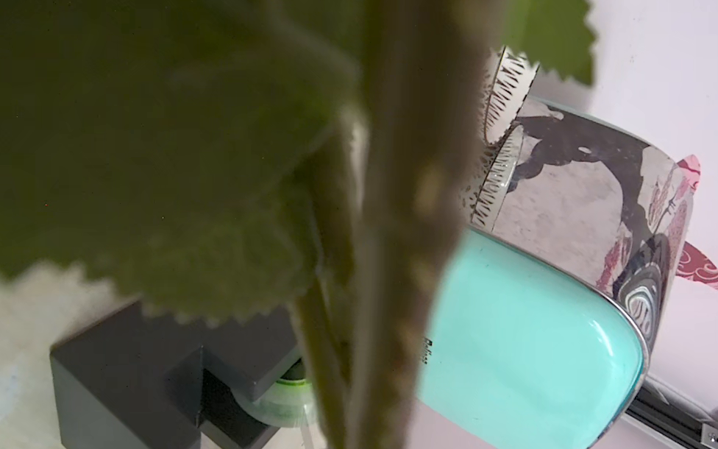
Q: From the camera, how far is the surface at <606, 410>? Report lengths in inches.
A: 13.0 in
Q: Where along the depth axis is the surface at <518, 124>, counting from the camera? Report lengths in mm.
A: 381 mm
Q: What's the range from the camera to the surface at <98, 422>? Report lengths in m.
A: 0.152 m
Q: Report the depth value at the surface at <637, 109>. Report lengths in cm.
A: 49.1 cm
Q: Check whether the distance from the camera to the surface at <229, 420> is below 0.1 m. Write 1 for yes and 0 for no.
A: 0
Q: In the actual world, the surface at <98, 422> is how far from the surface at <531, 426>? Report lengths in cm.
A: 33.0 cm
